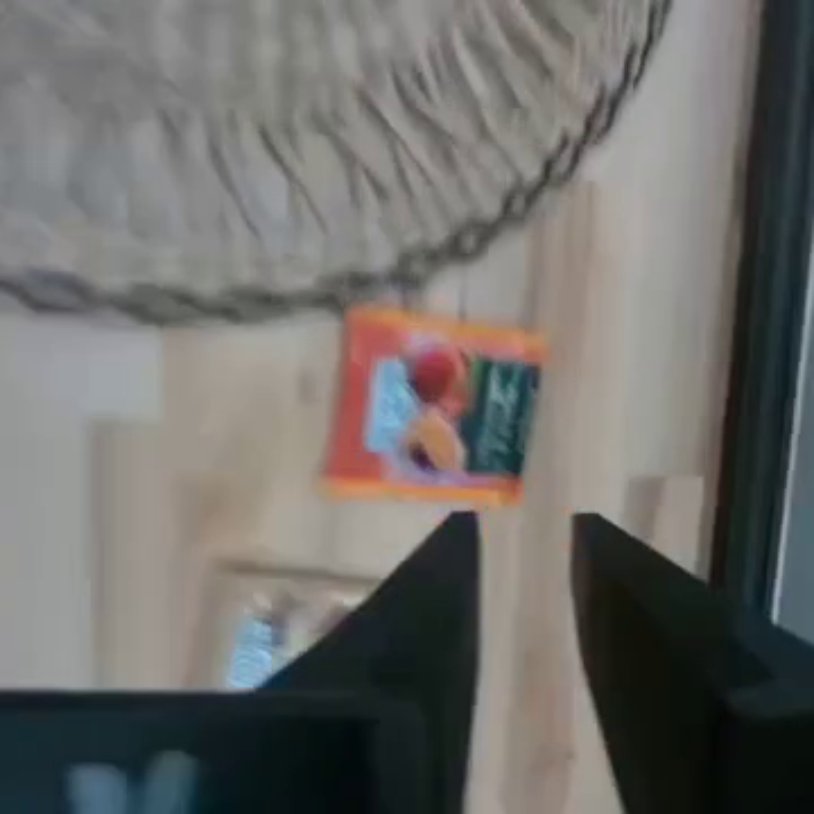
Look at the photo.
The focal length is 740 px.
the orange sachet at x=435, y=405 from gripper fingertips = 15.0 cm.
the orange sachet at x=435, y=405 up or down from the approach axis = Down.
